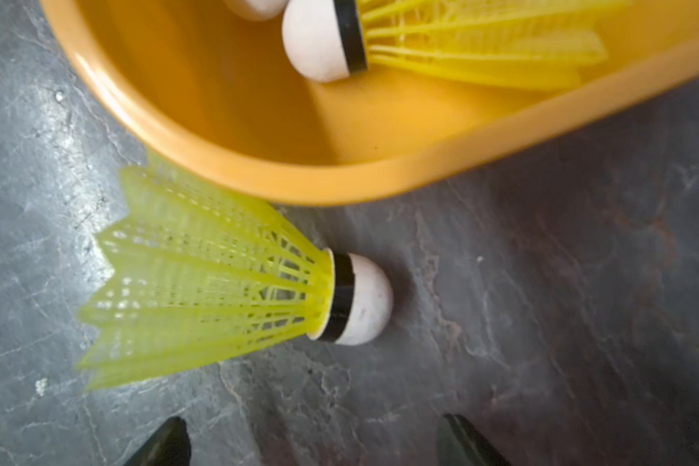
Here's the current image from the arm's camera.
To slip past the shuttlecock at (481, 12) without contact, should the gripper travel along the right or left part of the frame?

left

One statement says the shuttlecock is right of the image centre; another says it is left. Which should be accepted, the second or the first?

the first

